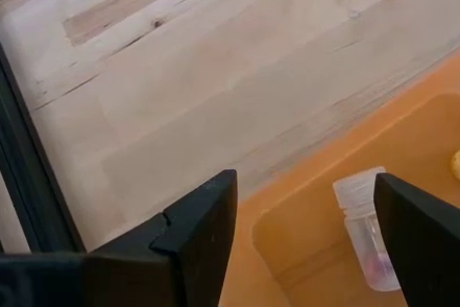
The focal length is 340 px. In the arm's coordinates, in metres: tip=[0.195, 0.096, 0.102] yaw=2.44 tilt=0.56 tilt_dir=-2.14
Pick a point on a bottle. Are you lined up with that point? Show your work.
Bottle: at (353, 187)
Going straight down, the gripper lands at: (311, 197)
Gap right in the image ~ 0.024 m
Gap up in the image ~ 0.004 m
Image right, in the arm's axes = (cos(yaw), sin(yaw)) = (cos(2.44), sin(2.44)) = (-0.764, 0.645)
Image up, in the arm's axes = (-sin(yaw), cos(yaw)) = (-0.645, -0.764)
Move = gap right * image right + gap up * image up = 0.024 * (-0.764, 0.645) + 0.004 * (-0.645, -0.764) = (-0.021, 0.012) m
New position = tip + move = (0.195, 0.096) + (-0.021, 0.012) = (0.174, 0.108) m
Distance to move = sqrt((-0.021)**2 + 0.012**2) = 0.024 m
Lined up (within 0.02 m)? 0.024 >= 0.02, so no
